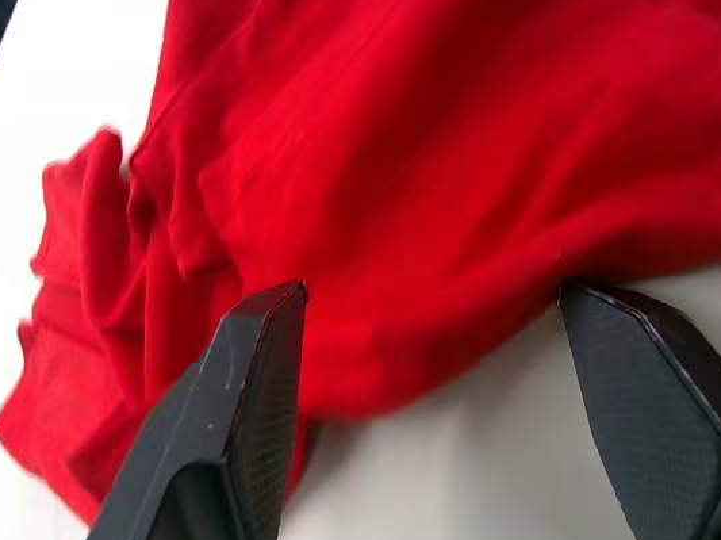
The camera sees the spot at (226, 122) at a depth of 18.1 centimeters.
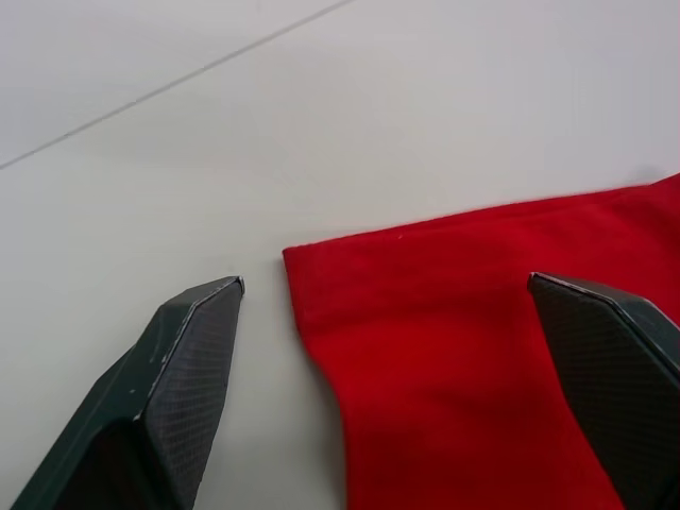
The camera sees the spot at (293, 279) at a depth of 10.6 centimeters.
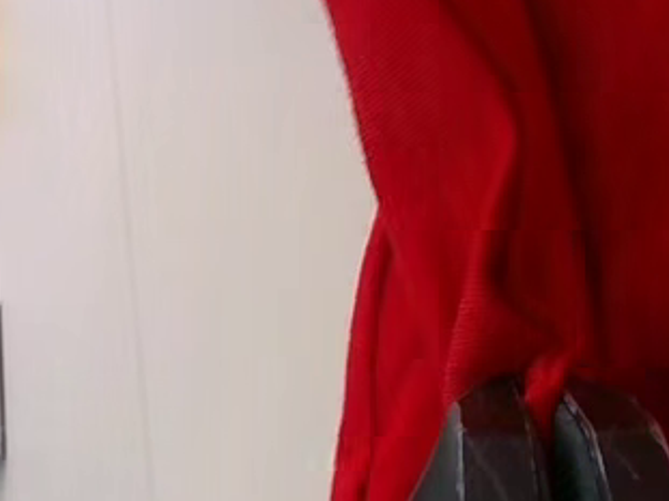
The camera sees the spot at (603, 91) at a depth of 10.6 centimeters.
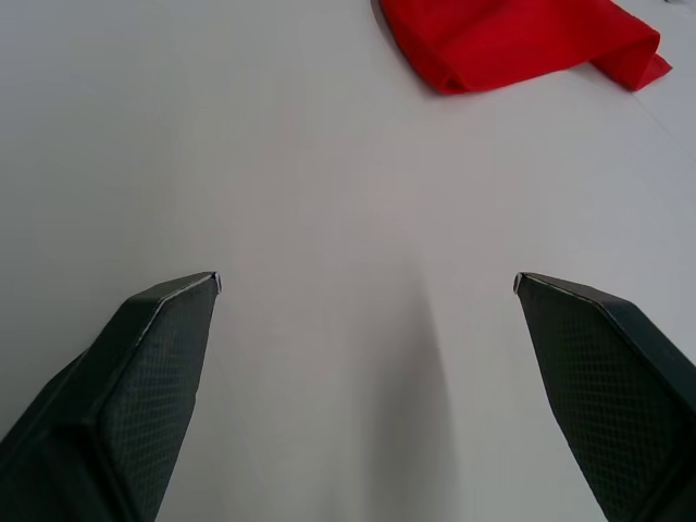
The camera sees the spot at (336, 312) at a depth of 11.4 centimeters.
